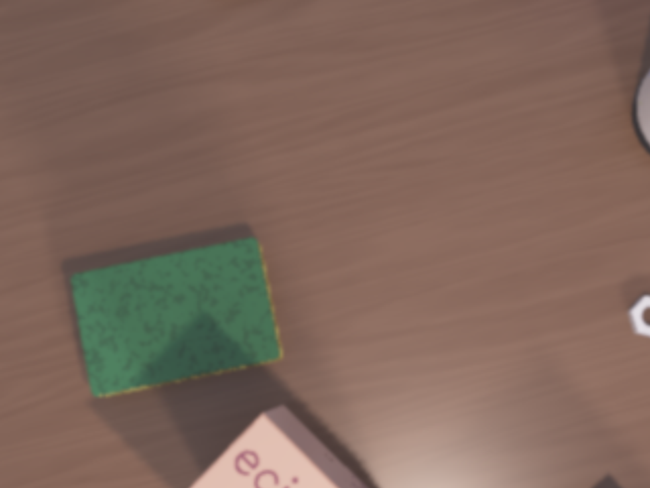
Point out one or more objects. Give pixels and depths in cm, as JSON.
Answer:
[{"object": "sponge", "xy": [175, 318], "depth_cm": 65.4}]

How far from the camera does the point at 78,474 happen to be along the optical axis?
0.675m

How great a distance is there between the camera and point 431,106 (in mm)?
695

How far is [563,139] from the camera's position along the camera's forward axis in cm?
69.1

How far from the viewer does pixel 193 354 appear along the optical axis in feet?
2.138
